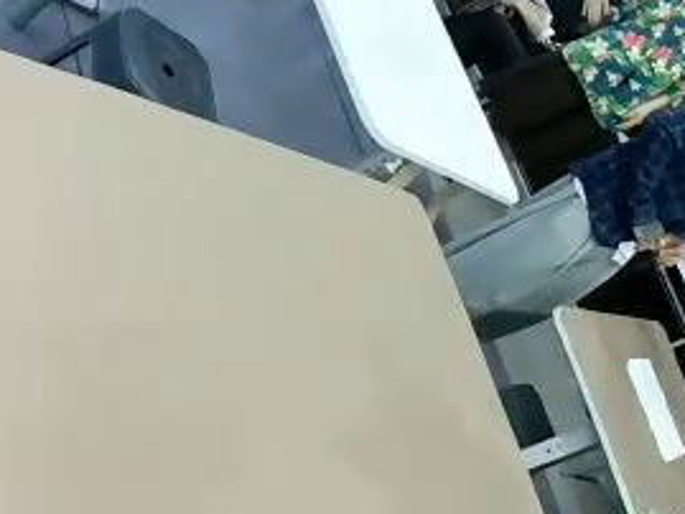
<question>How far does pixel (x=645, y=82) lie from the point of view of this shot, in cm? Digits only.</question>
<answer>311.3</answer>
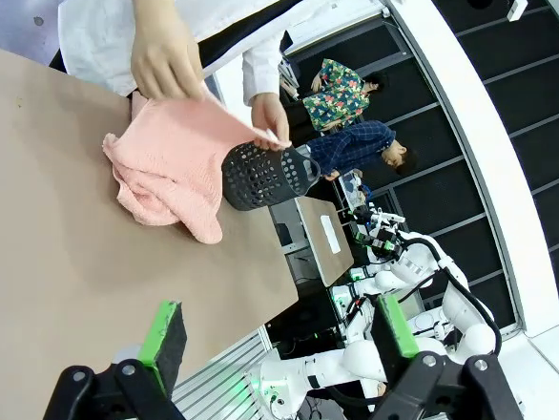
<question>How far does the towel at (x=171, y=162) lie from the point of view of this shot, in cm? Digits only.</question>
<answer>64.4</answer>
